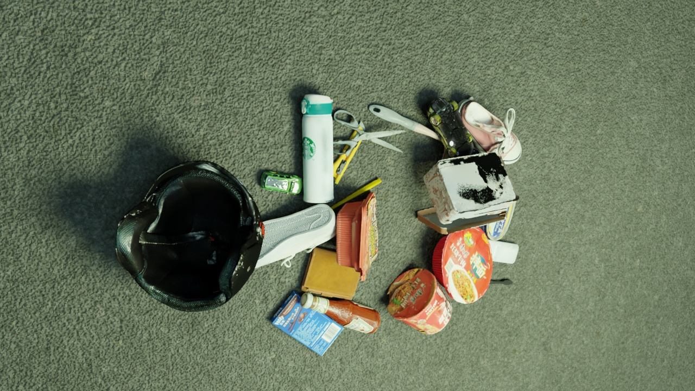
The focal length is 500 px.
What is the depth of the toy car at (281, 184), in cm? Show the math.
Edge pixels: (260, 179), (302, 185)
Actual size across the view ≈ 8.9 cm
Apparent size = √((302 − 260)² + (185 − 179)²) = 42 px
Depth = focal length × actual size / apparent size = 500 × 8.9 / 42 = 106.0 cm
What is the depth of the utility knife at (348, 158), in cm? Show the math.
Edge pixels: (365, 127), (334, 182)
Actual size across the view ≈ 14.1 cm
Apparent size = √((365 − 334)² + (182 − 127)²) = 63 px
Depth = focal length × actual size / apparent size = 500 × 14.1 / 63 = 111.9 cm
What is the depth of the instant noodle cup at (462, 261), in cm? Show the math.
Edge pixels: (466, 229), (466, 303)
Actual size across the view ≈ 18.3 cm
Apparent size = 303 − 229 = 74 px
Depth = focal length × actual size / apparent size = 500 × 18.3 / 74 = 123.6 cm
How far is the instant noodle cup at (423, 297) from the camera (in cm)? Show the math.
Edge pixels: (422, 268), (423, 333)
Actual size across the view ≈ 15.6 cm
Apparent size = √((423 − 422)² + (333 − 268)²) = 65 px
Depth = focal length × actual size / apparent size = 500 × 15.6 / 65 = 120.0 cm
